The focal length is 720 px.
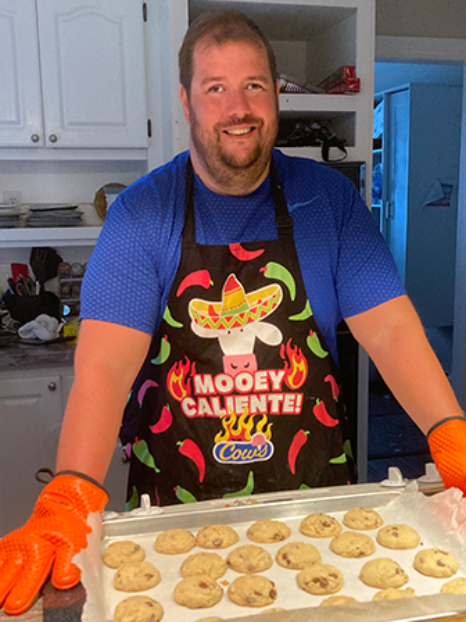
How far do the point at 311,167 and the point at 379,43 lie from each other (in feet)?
6.61

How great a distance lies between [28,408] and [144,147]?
1.15 meters

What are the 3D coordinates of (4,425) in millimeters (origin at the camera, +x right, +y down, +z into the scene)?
(-861, 433, 2716)

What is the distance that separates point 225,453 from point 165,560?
46cm

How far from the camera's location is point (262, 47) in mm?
1521

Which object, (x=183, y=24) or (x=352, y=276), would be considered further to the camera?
(x=183, y=24)

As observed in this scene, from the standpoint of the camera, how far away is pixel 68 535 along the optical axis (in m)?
1.00

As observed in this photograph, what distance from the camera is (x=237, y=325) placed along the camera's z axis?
5.08 feet

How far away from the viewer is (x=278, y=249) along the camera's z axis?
156 centimetres

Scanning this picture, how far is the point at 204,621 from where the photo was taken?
0.83 m

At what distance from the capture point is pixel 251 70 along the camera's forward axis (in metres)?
1.50

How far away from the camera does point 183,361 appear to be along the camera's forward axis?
5.05 feet

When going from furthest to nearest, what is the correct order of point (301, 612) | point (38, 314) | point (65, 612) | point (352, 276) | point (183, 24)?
point (38, 314) > point (183, 24) > point (352, 276) > point (65, 612) > point (301, 612)

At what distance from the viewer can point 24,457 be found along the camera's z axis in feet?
9.00

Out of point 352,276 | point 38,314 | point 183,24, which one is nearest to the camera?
point 352,276

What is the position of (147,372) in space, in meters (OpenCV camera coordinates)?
(-0.19, 0.14, 1.59)

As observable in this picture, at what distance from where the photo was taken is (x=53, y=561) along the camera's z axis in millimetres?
989

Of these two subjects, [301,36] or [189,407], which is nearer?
[189,407]

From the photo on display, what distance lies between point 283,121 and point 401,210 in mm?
2521

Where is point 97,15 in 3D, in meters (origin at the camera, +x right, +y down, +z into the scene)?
(-0.53, -1.16, 2.86)

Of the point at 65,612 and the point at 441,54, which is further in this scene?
the point at 441,54

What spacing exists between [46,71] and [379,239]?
1.83 m

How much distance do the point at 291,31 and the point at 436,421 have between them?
224cm
